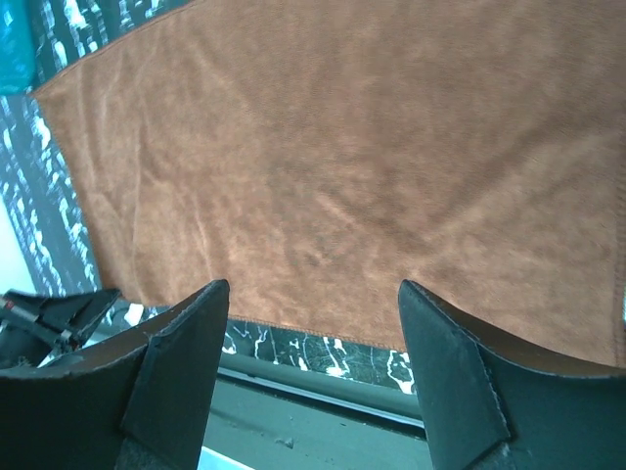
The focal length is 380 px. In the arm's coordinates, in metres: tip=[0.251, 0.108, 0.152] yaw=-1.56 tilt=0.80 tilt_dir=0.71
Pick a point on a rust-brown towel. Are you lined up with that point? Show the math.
Rust-brown towel: at (320, 152)
Where the gripper would land, going straight down: (429, 216)
Error right in the image ≈ -0.086 m
Error up in the image ≈ 0.041 m
Image right, in the arm's axes = (cos(yaw), sin(yaw)) = (cos(-1.56), sin(-1.56)) = (0.011, -1.000)
Image up, in the arm's axes = (-sin(yaw), cos(yaw)) = (1.000, 0.011)
Move = error right · image right + error up · image up = -0.086 · (0.011, -1.000) + 0.041 · (1.000, 0.011) = (0.040, 0.086) m
New position = tip + move = (0.251, 0.108) + (0.040, 0.086) = (0.291, 0.194) m
Distance to move = √(0.040² + 0.086²) = 0.095 m
Lined up (within 0.02 m)? 0.095 ≥ 0.02, so no
